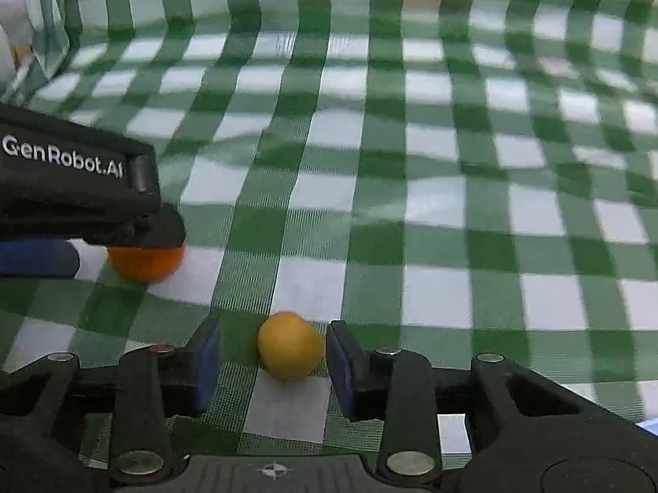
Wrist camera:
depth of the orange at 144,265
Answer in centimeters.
21.5 centimeters

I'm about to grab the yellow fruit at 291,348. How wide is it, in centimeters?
2.9 centimeters

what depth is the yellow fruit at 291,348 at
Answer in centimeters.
18.4 centimeters

